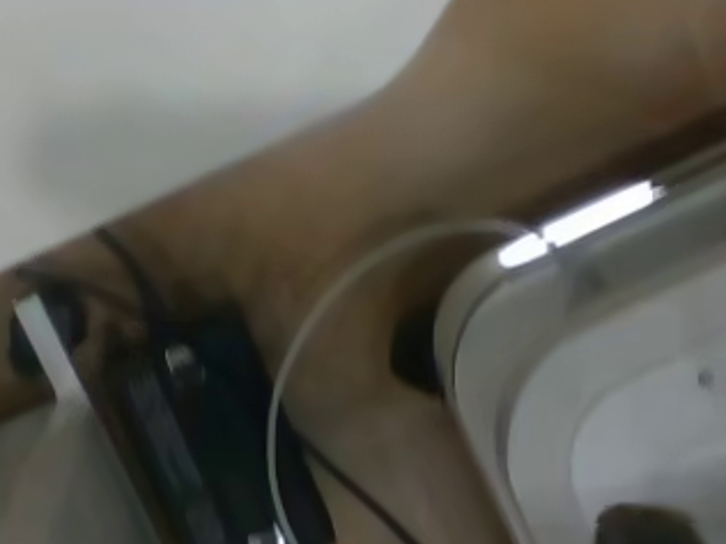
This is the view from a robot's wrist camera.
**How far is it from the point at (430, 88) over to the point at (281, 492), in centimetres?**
39.1 centimetres.

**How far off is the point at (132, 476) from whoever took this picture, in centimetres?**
122.8 centimetres.

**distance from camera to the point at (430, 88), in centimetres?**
127.4 centimetres.

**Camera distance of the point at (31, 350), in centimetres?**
117.8 centimetres.

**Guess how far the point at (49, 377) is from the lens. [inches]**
45.8 inches.

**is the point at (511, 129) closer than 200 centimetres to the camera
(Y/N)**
Y.

